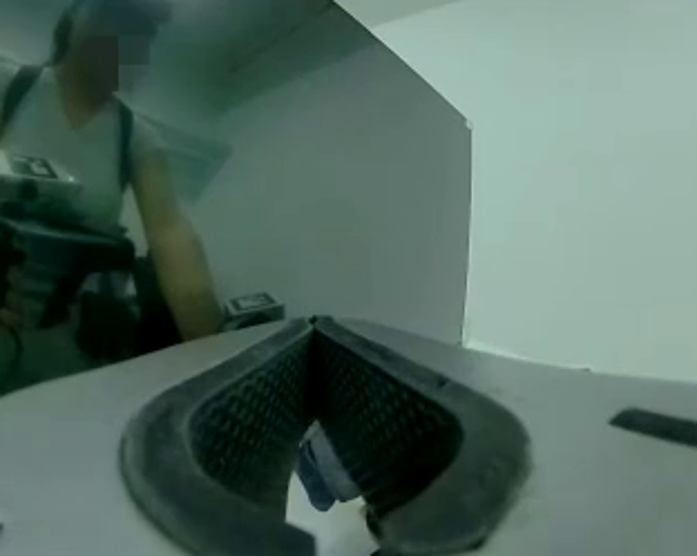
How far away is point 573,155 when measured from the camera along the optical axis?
1.362 meters

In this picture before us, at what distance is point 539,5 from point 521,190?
3.464 ft

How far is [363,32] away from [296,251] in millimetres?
217

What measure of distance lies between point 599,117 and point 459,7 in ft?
3.761

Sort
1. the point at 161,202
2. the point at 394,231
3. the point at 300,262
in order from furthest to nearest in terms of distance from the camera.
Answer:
the point at 394,231 > the point at 300,262 > the point at 161,202

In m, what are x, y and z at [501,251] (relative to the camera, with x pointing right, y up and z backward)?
(0.738, 0.098, -1.617)

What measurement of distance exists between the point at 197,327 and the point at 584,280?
63.79 inches

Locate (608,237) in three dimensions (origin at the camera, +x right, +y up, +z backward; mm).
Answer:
(1107, 91, -1302)

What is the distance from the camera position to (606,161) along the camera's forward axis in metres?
1.267

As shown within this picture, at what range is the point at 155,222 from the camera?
0.531ft

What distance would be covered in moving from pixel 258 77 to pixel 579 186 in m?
1.622

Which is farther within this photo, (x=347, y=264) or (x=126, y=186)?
(x=347, y=264)

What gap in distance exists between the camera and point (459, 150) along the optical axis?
0.459 meters

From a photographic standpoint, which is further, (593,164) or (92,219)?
(593,164)

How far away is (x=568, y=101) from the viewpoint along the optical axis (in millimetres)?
1335

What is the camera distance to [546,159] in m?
1.444

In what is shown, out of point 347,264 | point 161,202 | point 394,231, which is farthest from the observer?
point 394,231

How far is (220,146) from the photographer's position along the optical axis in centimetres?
17.9

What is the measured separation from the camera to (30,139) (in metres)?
0.103

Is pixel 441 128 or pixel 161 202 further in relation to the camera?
pixel 441 128

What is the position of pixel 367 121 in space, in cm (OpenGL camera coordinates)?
(2.0, 14.0, -28.5)

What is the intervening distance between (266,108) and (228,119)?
0.033 metres

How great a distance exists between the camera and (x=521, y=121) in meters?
1.498
